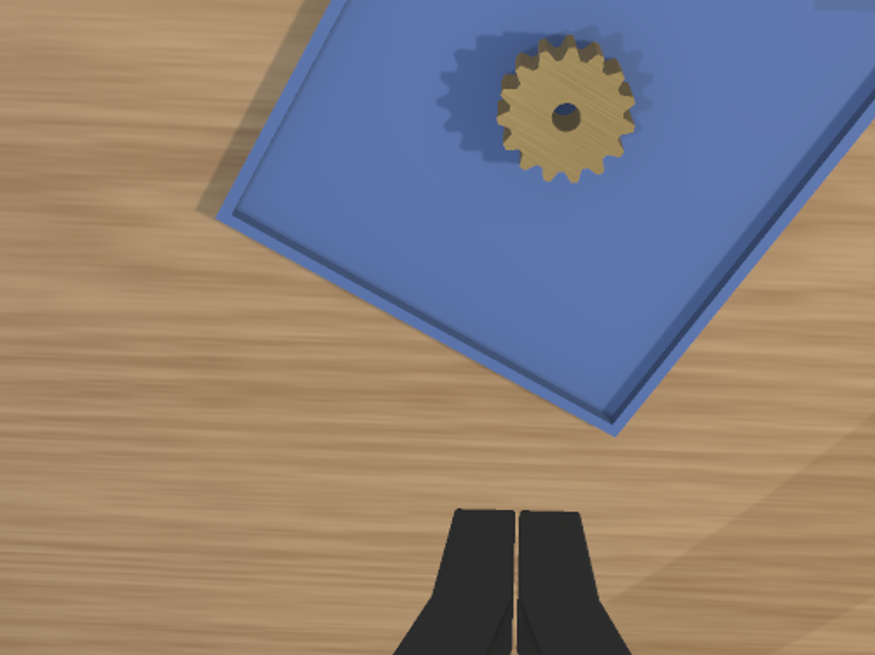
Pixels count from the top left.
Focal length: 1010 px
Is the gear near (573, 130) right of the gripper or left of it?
My answer: right.

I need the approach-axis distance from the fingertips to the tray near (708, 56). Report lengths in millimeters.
Estimated 272 mm.

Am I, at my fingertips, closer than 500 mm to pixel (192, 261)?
Yes

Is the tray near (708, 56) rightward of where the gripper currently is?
Yes

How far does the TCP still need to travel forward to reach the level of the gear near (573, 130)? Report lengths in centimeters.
About 24.8 cm.

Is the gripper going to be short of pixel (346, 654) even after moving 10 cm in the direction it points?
Yes

